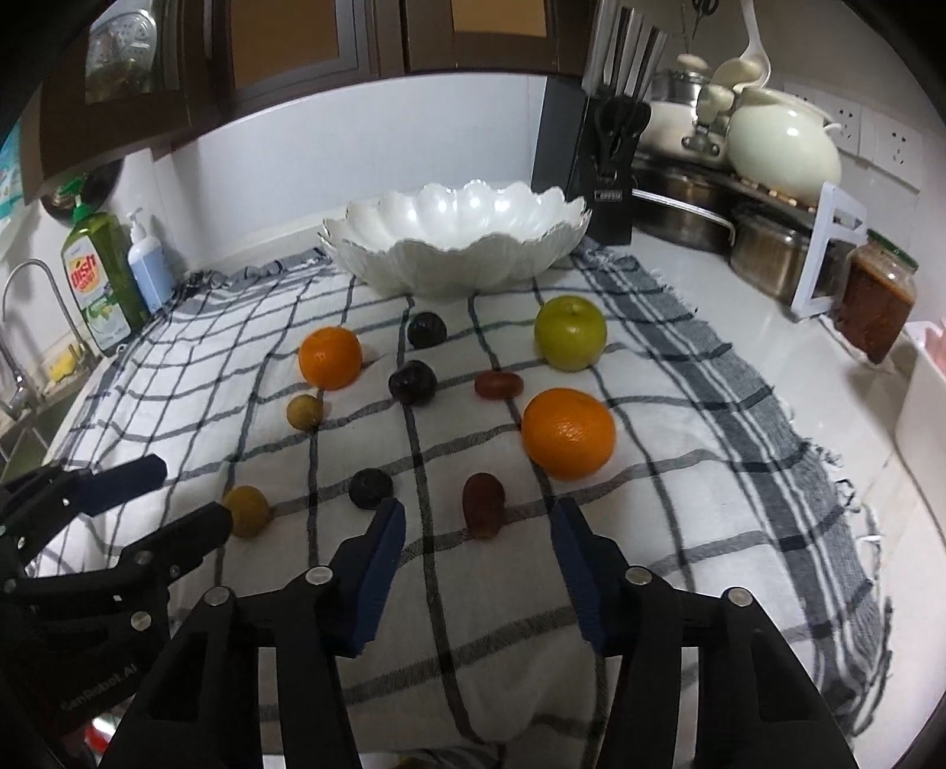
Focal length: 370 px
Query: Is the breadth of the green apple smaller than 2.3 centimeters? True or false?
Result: false
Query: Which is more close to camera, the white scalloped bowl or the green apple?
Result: The green apple is nearer.
